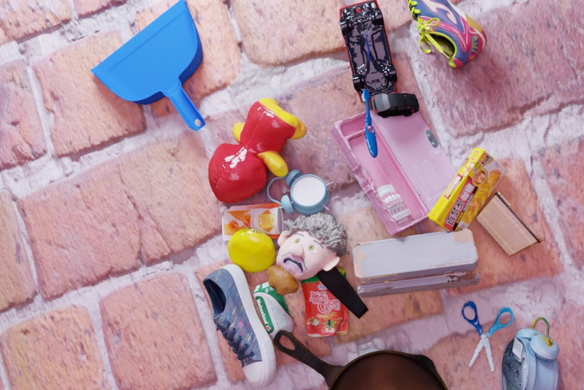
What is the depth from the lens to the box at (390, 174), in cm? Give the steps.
Edges: (359, 113), (423, 219)
Physical span parallel to the image plane ≈ 22.9 cm
Span in the image = √((423 - 359)² + (219 - 113)²) = 124 px
Focal length ≈ 640 px
Distance = focal length · physical span / span in the image = 640 · 22.9 / 124 = 118.2 cm
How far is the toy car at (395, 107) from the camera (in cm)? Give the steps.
Edges: (371, 106), (418, 103)
Physical span parallel to the image plane ≈ 8.6 cm
Span in the image = √((418 - 371)² + (106 - 103)²) = 47 px
Distance = focal length · physical span / span in the image = 640 · 8.6 / 47 = 117.1 cm
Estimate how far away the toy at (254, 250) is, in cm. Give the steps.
Edges: (227, 250), (275, 250)
Physical span parallel to the image plane ≈ 9.1 cm
Span in the image = 275 - 227 = 48 px
Distance = focal length · physical span / span in the image = 640 · 9.1 / 48 = 121.3 cm
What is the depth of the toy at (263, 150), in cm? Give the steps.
Edges: (289, 112), (219, 200)
Physical span parallel to the image plane ≈ 21.1 cm
Span in the image = √((289 - 219)² + (200 - 112)²) = 112 px
Distance = focal length · physical span / span in the image = 640 · 21.1 / 112 = 120.6 cm
